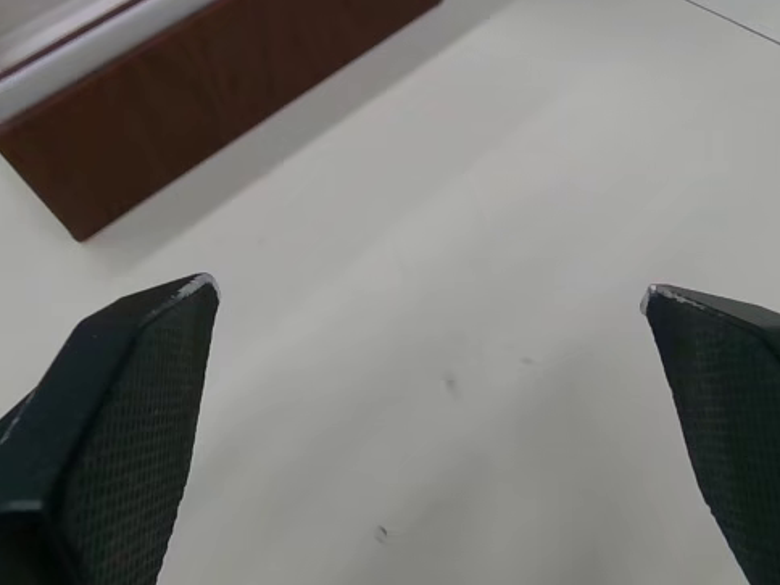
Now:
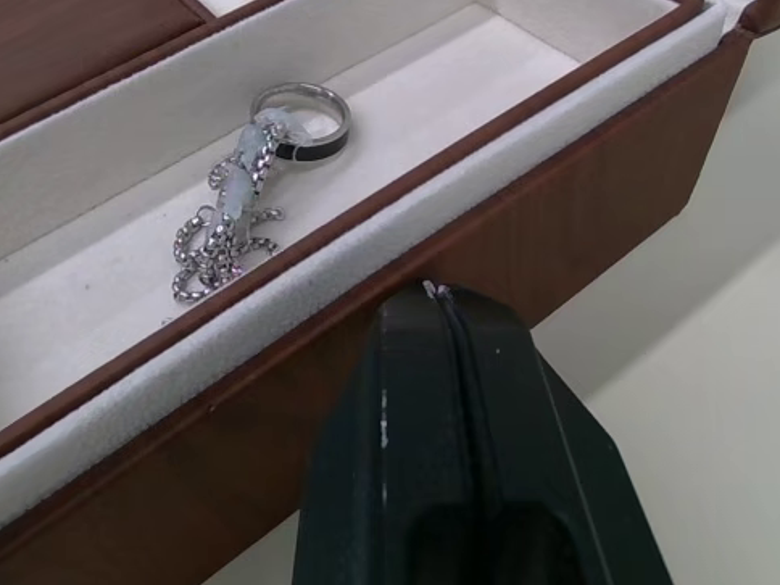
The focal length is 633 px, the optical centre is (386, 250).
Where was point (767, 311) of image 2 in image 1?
[481, 45]
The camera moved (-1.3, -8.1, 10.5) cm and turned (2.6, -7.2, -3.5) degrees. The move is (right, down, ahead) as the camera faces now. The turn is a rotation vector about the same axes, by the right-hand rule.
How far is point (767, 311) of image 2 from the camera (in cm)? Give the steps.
Same point in image 1: (481, 45)
Lens distortion: small
Corrected for the turn = (481, 45) rotated by (-2.6, 7.2, 3.5) degrees = (574, 80)
Parallax in y = 80 - 311 = -231 px
Pixels from centre = 80 - 250 = -170 px
Depth = (focal length * move down - pixels from centre * move ahead) / parallax = (633 * (-8.1) - (-170) * 10.5) / (-231) = (-5127.3 - (-1785)) / (-231) = -3342.3 / (-231) = 14.5 cm
